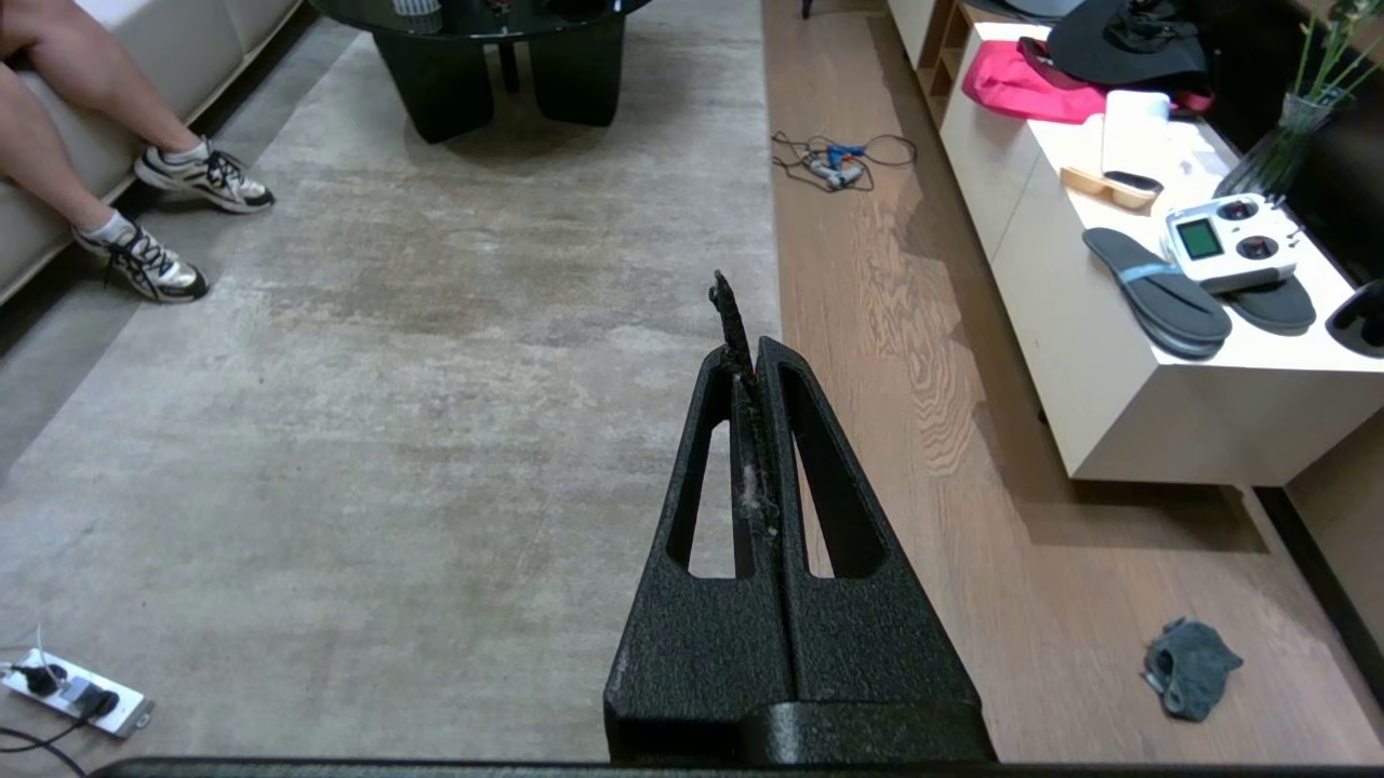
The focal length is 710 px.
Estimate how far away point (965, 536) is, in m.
1.233
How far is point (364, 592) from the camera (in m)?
1.118
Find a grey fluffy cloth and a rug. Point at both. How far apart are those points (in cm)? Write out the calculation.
Grey fluffy cloth: at (1189, 660), depth ≈ 105.5 cm
Rug: at (333, 487), depth ≈ 123.4 cm
Gap in the image plane ≈ 139.7 cm
Depth gap = 123.4 - 105.5 = 17.9 cm
Straight-line distance = √(gap in the image plane² + depth gap²) = √(139.7² + 17.9²) = 140.8 cm
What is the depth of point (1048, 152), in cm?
128.8
